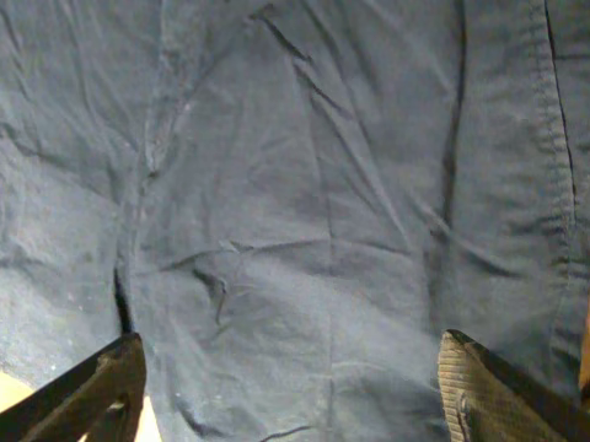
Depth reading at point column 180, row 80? 24.7 cm
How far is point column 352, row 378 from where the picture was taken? 27.6 cm
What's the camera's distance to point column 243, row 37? 22.6 cm
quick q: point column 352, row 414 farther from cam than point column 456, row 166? yes
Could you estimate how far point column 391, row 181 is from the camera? 22.7 cm
